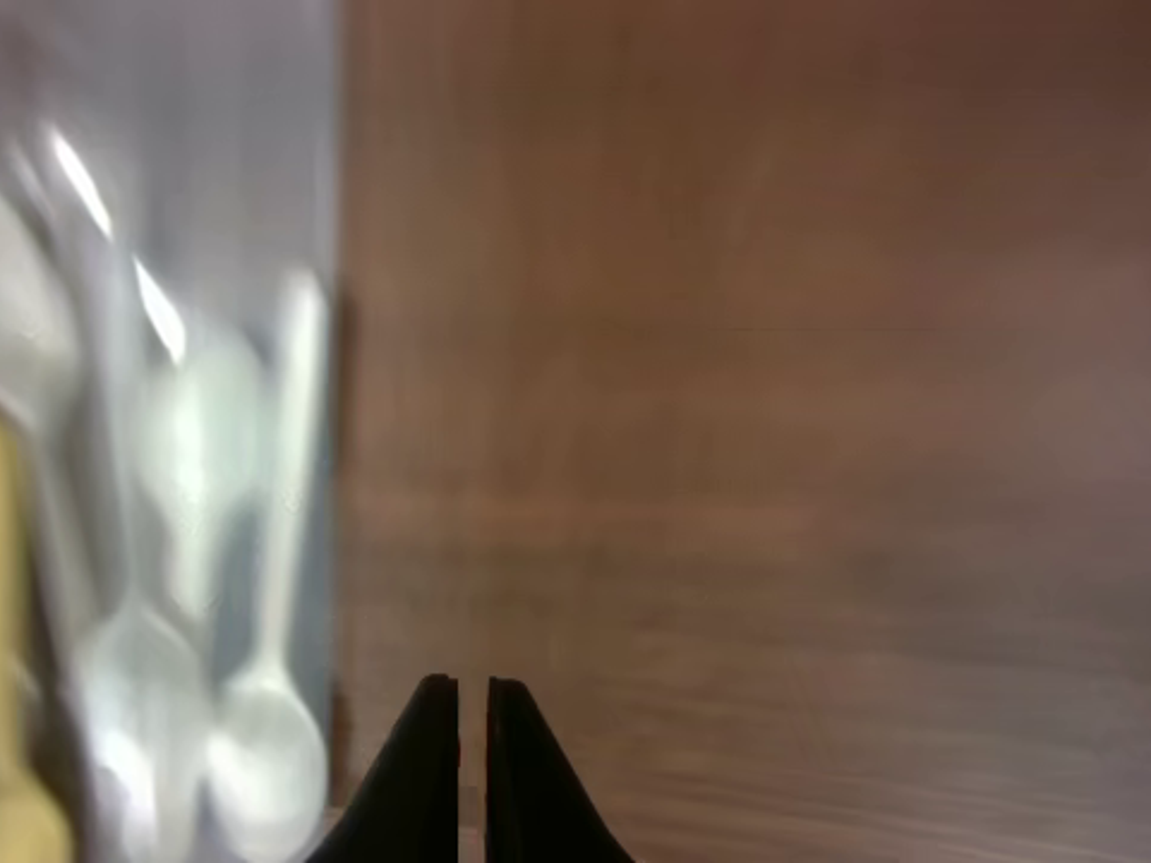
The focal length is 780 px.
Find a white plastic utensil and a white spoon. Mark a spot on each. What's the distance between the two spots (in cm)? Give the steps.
White plastic utensil: at (202, 411), depth ~ 20.9 cm
White spoon: at (267, 753), depth ~ 22.1 cm
Gap in the image plane ~ 9.8 cm
Depth gap = 22.1 - 20.9 = 1.2 cm
Total distance = sqrt(gap in the image plane**2 + depth gap**2) = sqrt(9.8**2 + 1.2**2) = 9.9 cm
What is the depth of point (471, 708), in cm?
21.0
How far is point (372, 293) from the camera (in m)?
0.197
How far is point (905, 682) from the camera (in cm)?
18.6
